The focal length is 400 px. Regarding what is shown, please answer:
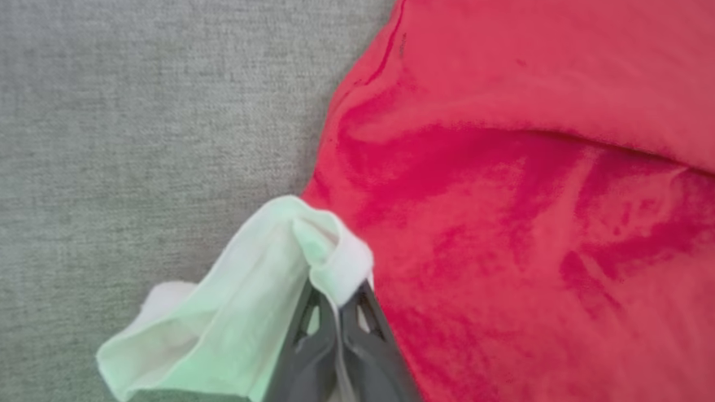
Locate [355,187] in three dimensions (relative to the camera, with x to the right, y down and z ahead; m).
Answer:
(-0.001, -0.004, 0.120)

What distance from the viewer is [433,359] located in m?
0.12

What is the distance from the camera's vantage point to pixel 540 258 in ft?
0.42

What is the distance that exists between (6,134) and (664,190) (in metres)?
0.21

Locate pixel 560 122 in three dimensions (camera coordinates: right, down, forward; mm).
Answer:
(67, -26, 135)

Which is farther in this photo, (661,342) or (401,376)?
(661,342)

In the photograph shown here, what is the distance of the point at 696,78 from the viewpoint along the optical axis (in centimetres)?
16.3

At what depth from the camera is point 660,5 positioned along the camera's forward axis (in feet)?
0.57

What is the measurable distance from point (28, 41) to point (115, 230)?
6.3 centimetres

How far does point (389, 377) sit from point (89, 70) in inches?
4.67

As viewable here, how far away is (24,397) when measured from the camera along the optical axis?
0.318 feet

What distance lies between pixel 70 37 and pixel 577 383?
0.18 metres

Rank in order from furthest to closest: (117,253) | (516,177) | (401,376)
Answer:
(516,177)
(117,253)
(401,376)

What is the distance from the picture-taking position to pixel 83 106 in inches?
4.40

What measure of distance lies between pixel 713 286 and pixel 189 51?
7.47 inches

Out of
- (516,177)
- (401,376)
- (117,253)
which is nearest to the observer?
(401,376)

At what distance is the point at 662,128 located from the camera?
0.14 metres

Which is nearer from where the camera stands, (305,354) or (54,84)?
(305,354)

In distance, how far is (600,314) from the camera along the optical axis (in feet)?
0.42

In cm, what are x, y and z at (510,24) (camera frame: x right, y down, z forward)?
(5.6, -6.5, 15.1)

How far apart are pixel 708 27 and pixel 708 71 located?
25mm

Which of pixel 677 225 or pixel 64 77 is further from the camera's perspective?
pixel 677 225

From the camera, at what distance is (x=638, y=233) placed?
0.472ft
